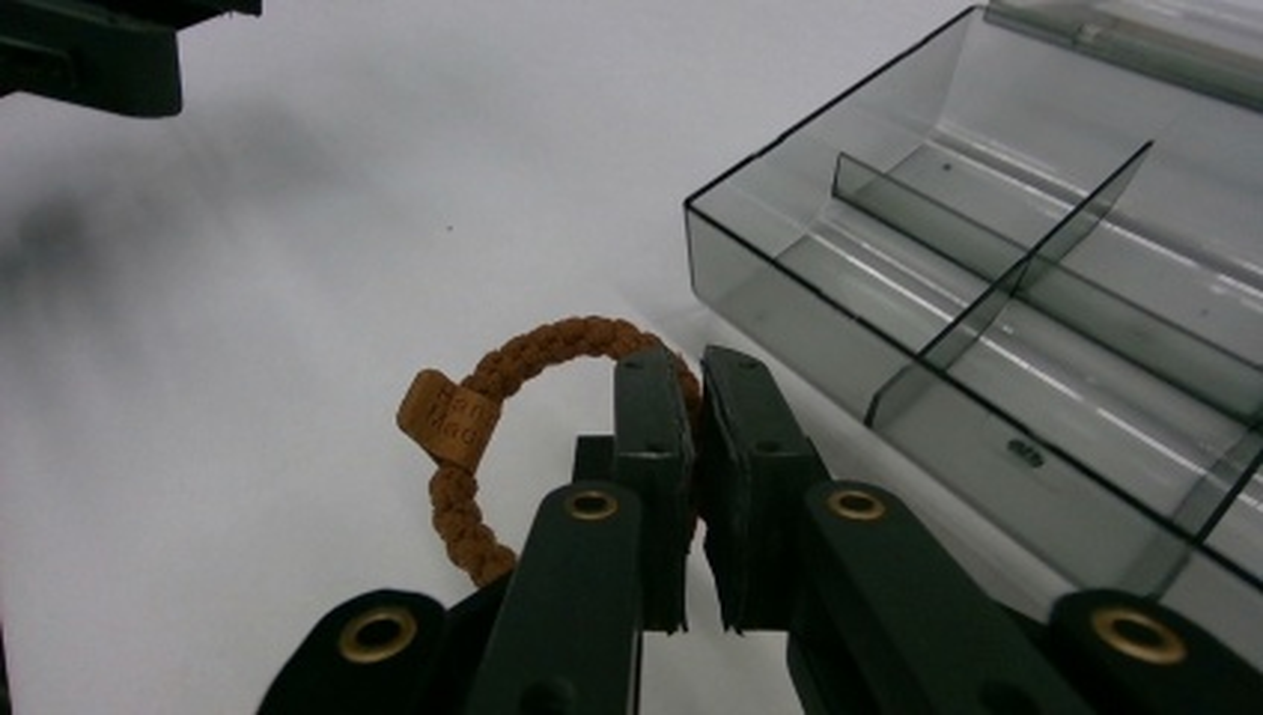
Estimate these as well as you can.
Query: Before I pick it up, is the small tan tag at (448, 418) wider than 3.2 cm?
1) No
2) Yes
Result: 1)
